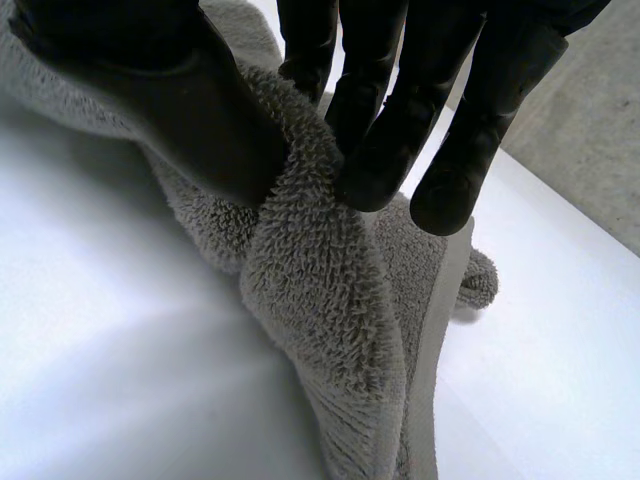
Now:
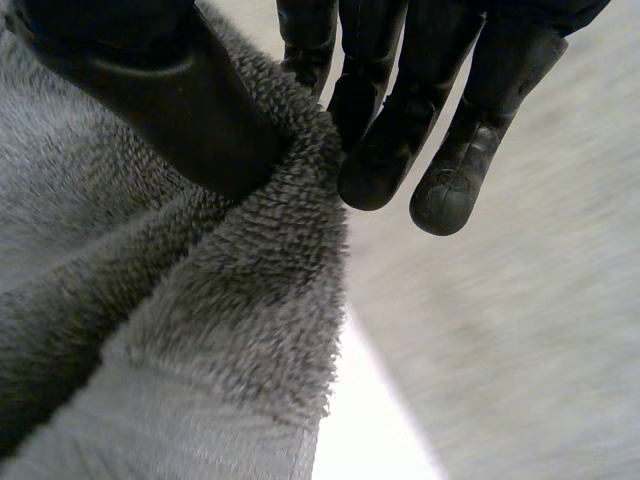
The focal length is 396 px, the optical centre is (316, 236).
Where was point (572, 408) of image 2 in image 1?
out of view
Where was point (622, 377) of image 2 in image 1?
out of view
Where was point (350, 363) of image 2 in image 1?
out of view
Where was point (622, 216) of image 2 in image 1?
out of view
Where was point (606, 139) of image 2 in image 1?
out of view
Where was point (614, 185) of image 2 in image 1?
out of view
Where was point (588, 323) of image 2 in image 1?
out of view
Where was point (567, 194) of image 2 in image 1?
out of view
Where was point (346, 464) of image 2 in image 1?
out of view
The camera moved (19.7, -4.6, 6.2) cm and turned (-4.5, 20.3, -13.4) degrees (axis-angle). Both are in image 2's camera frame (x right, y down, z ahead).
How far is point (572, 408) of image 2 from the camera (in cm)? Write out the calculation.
Same point in image 1: out of view, so can't triangulate
Depth ≈ 50.6 cm
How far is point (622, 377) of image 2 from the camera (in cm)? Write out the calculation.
Same point in image 1: out of view, so can't triangulate
Depth ≈ 47.8 cm
